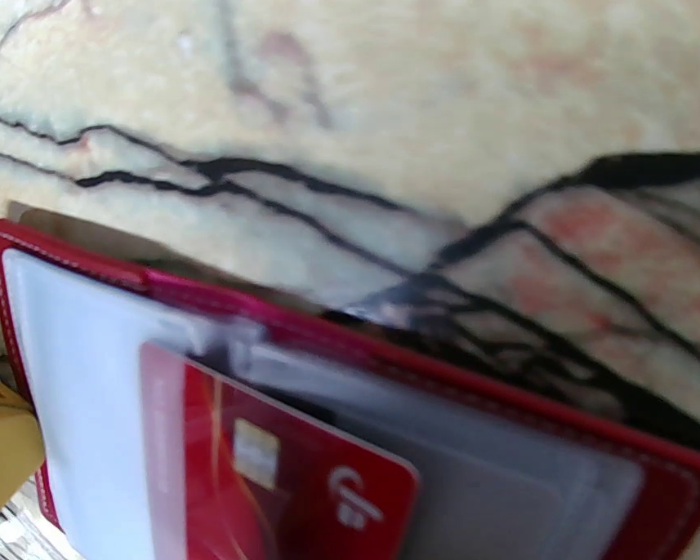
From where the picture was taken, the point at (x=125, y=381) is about 3.8 inches away.
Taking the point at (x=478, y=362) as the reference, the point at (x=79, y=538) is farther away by 2.3 inches.
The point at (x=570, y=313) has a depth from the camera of 2.7 inches.
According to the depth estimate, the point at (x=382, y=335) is 3.2 inches from the camera.
